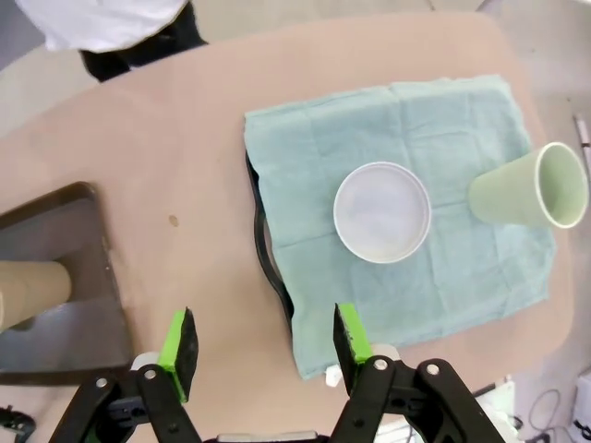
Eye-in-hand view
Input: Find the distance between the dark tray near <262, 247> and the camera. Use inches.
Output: 15.2 inches.
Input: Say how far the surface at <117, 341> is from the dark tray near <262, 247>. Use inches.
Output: 10.1 inches.
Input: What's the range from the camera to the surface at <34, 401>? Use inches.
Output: 16.5 inches.
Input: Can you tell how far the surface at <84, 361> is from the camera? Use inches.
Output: 16.4 inches.
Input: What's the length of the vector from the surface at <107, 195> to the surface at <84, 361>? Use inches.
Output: 10.1 inches.
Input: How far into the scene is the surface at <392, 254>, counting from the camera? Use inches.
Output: 14.5 inches.
